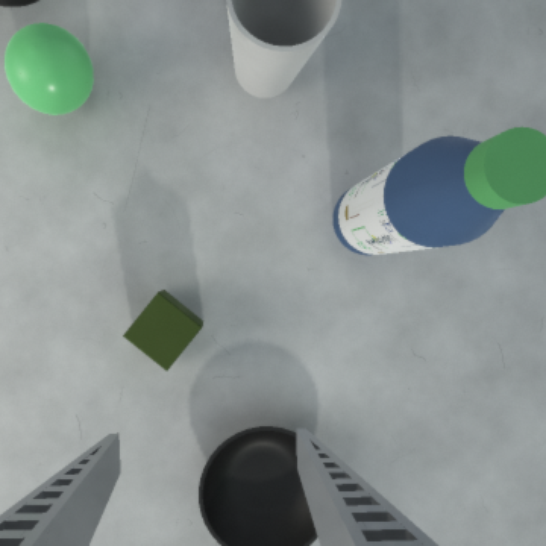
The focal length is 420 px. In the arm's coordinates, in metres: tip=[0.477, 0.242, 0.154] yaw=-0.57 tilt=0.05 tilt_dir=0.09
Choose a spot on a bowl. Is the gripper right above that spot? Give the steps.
Bowl: at (257, 492)
Spot straight below the gripper: (209, 368)
Gap right in the picture ≈ 0.032 m
Gap up in the picture ≈ -0.094 m
Picture right, in the arm's axes = (cos(yaw), sin(yaw)) = (cos(-0.57), sin(-0.57)) = (0.842, -0.540)
Picture up, in the arm's axes = (-sin(yaw), cos(yaw)) = (0.540, 0.842)
Move = gap right * picture right + gap up * picture up = 0.032 * (0.842, -0.540) + (-0.094) * (0.540, 0.842) = (-0.024, -0.096) m
New position = tip + move = (0.477, 0.242) + (-0.024, -0.096) = (0.453, 0.146) m
Distance to move = sqrt((-0.024)^2 + (-0.096)^2) = 0.099 m
Lined up (within 0.02 m)? 0.099 >= 0.02, so no
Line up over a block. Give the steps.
Block: at (164, 329)
Spot straight below the gripper: (209, 368)
Gap right in the picture ≈ -0.030 m
Gap up in the picture ≈ 0.035 m
Picture right, in the arm's axes = (cos(yaw), sin(yaw)) = (cos(-0.57), sin(-0.57)) = (0.842, -0.540)
Picture up, in the arm's axes = (-sin(yaw), cos(yaw)) = (0.540, 0.842)
Move = gap right * picture right + gap up * picture up = -0.030 * (0.842, -0.540) + 0.035 * (0.540, 0.842) = (-0.006, 0.046) m
New position = tip + move = (0.477, 0.242) + (-0.006, 0.046) = (0.471, 0.288) m
Distance to move = sqrt((-0.006)^2 + 0.046^2) = 0.046 m
Lined up before moving (within 0.02 m)? 0.046 >= 0.02, so no
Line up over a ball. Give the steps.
Ball: at (49, 69)
Spot straight below the gripper: (209, 368)
Gap right in the picture ≈ -0.094 m
Gap up in the picture ≈ 0.204 m
Picture right, in the arm's axes = (cos(yaw), sin(yaw)) = (cos(-0.57), sin(-0.57)) = (0.842, -0.540)
Picture up, in the arm's axes = (-sin(yaw), cos(yaw)) = (0.540, 0.842)
Move = gap right * picture right + gap up * picture up = -0.094 * (0.842, -0.540) + 0.204 * (0.540, 0.842) = (0.031, 0.223) m
New position = tip + move = (0.477, 0.242) + (0.031, 0.223) = (0.508, 0.465) m
Distance to move = sqrt(0.031^2 + 0.223^2) = 0.225 m
Lined up before moving (within 0.02 m)? 0.225 >= 0.02, so no
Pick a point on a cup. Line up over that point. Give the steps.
Cup: at (276, 28)
Spot straight below the gripper: (209, 368)
Gap right in the picture ≈ 0.057 m
Gap up in the picture ≈ 0.248 m
Picture right, in the arm's axes = (cos(yaw), sin(yaw)) = (cos(-0.57), sin(-0.57)) = (0.842, -0.540)
Picture up, in the arm's axes = (-sin(yaw), cos(yaw)) = (0.540, 0.842)
Move = gap right * picture right + gap up * picture up = 0.057 * (0.842, -0.540) + 0.248 * (0.540, 0.842) = (0.182, 0.178) m
New position = tip + move = (0.477, 0.242) + (0.182, 0.178) = (0.659, 0.420) m
Distance to move = sqrt(0.182^2 + 0.178^2) = 0.255 m
Lined up before moving (within 0.02 m)? 0.255 >= 0.02, so no
